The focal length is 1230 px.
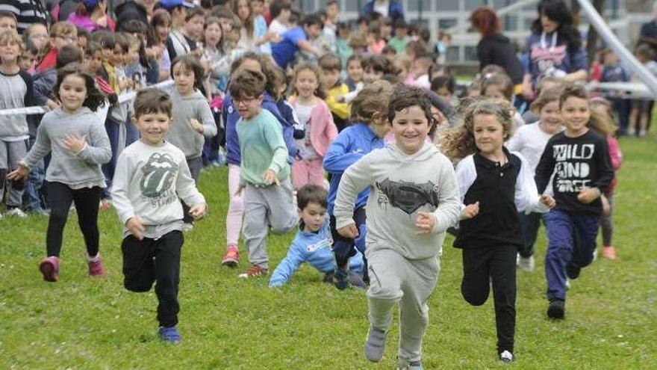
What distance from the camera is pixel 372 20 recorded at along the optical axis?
77.8ft

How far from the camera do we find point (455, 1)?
33.2m

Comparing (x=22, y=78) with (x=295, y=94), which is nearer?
(x=22, y=78)

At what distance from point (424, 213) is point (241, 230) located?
5734mm

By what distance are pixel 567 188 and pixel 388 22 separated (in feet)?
47.7

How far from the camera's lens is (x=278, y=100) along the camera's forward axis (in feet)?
39.1

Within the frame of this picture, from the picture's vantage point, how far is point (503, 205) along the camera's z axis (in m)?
8.70

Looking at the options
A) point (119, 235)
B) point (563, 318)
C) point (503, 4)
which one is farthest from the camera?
point (503, 4)

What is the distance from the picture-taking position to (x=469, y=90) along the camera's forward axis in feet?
49.9

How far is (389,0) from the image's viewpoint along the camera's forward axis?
1035 inches

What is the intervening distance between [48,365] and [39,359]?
180mm

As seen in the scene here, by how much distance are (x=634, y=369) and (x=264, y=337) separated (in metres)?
2.68

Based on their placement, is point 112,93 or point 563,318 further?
point 112,93

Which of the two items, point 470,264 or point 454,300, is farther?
point 454,300

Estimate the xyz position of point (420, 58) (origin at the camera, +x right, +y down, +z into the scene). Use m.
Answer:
(1.44, -1.97, 19.19)

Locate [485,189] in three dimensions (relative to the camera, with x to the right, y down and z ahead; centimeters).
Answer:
(112, 3, 873)

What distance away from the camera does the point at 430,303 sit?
35.5 ft

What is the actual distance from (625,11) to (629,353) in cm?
2844

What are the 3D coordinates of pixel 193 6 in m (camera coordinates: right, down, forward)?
(-1.81, -2.39, 16.45)

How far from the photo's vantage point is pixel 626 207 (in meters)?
17.5

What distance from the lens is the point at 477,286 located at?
28.2 ft

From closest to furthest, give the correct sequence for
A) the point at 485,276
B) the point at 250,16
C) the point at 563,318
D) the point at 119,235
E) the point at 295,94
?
1. the point at 485,276
2. the point at 563,318
3. the point at 119,235
4. the point at 295,94
5. the point at 250,16

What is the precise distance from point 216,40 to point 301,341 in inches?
307
